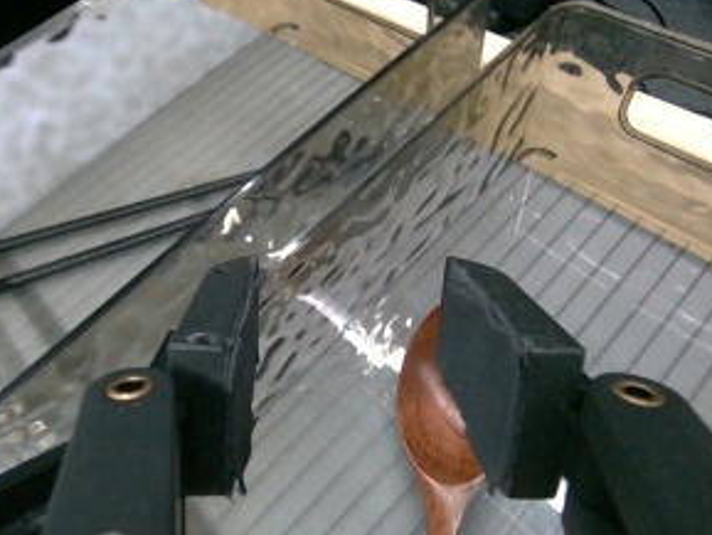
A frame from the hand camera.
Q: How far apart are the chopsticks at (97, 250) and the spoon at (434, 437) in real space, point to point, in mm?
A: approximately 177mm
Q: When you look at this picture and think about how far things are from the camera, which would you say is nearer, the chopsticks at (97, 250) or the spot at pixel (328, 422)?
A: the spot at pixel (328, 422)
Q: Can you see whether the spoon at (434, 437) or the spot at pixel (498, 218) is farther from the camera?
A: the spot at pixel (498, 218)
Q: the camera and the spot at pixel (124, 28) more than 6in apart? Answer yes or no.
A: yes
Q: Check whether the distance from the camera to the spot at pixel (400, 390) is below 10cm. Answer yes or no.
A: no
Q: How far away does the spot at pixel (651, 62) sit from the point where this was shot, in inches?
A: approximately 7.9in
